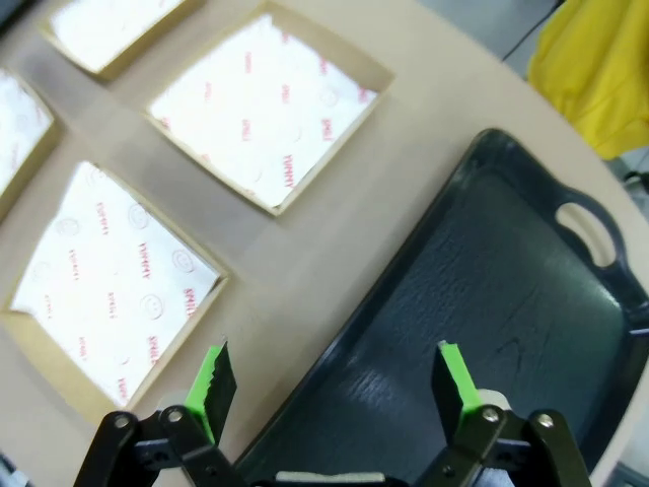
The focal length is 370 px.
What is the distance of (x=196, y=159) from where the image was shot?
255 millimetres

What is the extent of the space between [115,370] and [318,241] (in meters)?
0.179

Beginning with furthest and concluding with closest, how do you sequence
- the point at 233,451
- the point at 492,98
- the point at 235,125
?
1. the point at 492,98
2. the point at 235,125
3. the point at 233,451

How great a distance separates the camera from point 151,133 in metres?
0.257

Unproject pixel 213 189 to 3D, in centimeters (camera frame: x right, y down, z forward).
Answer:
(-8.2, -4.6, 25.7)

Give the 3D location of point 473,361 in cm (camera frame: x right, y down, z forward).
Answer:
(11.2, 8.3, 25.7)

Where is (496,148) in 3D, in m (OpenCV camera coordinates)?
(0.140, -0.085, 0.272)

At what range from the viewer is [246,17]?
25.8cm

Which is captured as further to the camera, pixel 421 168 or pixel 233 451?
pixel 421 168

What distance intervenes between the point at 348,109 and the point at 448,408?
0.235 meters

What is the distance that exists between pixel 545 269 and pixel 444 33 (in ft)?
0.798

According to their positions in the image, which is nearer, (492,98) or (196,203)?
(196,203)

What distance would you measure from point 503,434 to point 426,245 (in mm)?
190

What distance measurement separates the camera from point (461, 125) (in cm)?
29.2

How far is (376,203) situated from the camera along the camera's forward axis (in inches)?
10.65

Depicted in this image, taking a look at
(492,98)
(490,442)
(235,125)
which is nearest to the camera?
(490,442)

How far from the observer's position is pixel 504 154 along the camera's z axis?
27.4cm

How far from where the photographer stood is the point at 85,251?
0.232 meters

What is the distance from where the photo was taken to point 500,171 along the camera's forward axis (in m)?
0.284

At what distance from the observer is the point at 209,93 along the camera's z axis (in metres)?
0.260

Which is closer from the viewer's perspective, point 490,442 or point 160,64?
point 490,442

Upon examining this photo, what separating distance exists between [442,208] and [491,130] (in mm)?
77

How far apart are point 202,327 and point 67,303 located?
113 millimetres
